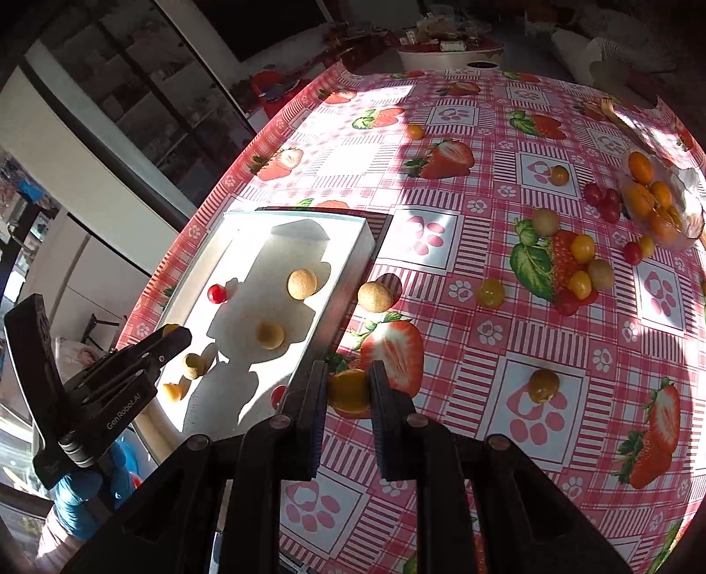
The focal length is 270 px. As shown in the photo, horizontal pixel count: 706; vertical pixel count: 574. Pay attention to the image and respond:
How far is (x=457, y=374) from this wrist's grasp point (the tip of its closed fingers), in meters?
0.087

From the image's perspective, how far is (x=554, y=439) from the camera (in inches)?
4.78

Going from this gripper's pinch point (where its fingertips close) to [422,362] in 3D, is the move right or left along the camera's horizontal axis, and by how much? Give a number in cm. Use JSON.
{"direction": "right", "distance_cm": 5.3}

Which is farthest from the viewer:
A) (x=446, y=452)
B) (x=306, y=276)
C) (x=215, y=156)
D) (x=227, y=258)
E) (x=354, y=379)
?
(x=215, y=156)

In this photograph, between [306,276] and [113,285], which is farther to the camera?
[113,285]

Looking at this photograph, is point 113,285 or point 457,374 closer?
point 457,374

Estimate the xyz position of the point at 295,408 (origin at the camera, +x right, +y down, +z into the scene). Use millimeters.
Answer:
(-16, 34, 82)

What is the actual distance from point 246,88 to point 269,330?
7.544 feet

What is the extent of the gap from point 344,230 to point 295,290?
0.071 metres

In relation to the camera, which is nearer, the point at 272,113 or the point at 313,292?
the point at 313,292

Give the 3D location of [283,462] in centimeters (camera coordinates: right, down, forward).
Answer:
(-1.6, 4.2, 6.2)

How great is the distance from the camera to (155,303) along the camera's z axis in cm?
29.2

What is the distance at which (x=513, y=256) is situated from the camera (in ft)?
0.621

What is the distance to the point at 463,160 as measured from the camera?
0.841 ft

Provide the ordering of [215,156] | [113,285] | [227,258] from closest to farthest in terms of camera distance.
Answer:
[227,258] < [113,285] < [215,156]

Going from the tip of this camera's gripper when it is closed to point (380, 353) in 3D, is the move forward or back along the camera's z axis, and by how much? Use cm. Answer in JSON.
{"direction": "forward", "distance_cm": 6.9}

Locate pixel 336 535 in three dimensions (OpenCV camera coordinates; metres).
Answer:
(-0.007, 0.169, 0.142)

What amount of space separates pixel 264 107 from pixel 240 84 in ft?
1.010

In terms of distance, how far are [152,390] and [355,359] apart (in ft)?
0.486

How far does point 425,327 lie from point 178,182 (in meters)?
1.896

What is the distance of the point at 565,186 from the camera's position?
0.633ft

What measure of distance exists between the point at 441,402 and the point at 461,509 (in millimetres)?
135

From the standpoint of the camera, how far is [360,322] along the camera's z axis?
0.707 ft

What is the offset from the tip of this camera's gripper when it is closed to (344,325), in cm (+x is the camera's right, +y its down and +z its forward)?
(-0.3, -1.7, 9.1)

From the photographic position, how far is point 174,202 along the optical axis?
113.8 centimetres

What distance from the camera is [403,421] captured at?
2.89 inches

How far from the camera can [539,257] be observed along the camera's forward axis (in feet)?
0.588
